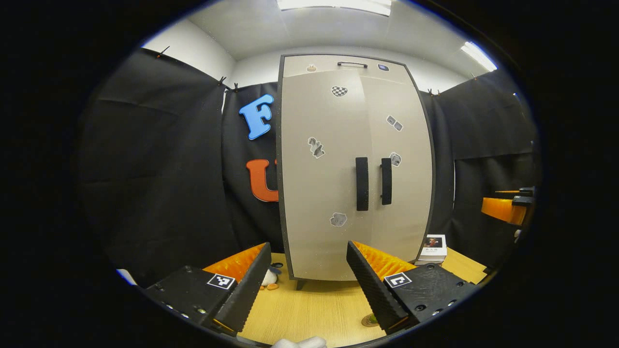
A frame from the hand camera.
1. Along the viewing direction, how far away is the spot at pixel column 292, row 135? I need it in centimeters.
41.5 centimeters
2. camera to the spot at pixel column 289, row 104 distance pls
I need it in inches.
16.3 inches
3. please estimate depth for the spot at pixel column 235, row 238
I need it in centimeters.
100.4 centimeters
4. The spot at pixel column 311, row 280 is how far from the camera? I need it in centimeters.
42.9 centimeters
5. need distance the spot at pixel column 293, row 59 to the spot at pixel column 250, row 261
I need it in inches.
25.7 inches
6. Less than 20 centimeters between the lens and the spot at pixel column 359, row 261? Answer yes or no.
Yes
